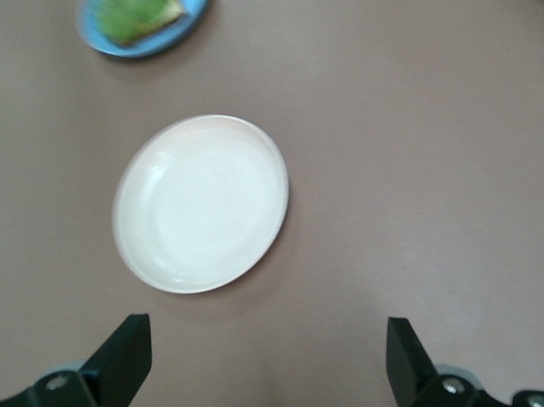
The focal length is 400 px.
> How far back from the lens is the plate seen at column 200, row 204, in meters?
0.448
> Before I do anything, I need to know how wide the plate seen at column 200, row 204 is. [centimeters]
20.1
